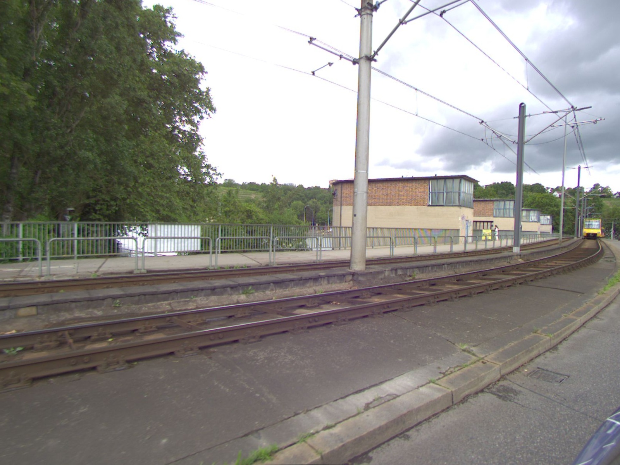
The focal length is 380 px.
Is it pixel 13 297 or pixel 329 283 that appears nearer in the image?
pixel 13 297

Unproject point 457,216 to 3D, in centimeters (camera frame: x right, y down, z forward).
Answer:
(1246, -131, 3249)

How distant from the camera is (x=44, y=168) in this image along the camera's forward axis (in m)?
16.1

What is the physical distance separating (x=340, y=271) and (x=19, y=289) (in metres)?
6.30

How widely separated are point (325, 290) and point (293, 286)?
30.0 inches

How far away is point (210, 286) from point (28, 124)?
528 inches

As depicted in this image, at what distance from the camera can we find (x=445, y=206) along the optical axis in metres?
32.5

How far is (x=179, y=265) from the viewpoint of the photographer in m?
11.8

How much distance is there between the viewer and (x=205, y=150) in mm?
35478

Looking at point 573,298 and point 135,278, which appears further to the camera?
point 135,278

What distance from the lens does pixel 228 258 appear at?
1394 cm

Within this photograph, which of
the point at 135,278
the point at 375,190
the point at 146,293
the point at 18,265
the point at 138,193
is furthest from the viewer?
the point at 375,190

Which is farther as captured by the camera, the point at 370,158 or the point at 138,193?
the point at 138,193

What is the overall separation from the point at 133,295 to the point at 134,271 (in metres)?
4.61

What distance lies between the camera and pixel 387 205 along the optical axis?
117 ft

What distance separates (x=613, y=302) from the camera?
27.0ft

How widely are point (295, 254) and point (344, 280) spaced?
716 cm

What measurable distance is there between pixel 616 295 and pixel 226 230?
1330 cm

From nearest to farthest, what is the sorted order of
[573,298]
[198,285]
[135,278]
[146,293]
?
[146,293] → [198,285] → [573,298] → [135,278]

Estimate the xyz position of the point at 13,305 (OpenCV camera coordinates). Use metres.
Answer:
(-4.18, 0.99, 5.43)

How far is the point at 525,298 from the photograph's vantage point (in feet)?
24.2

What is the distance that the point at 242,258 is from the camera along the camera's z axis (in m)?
14.1

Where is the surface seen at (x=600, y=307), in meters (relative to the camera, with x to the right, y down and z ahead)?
(5.48, 1.36, 7.27)
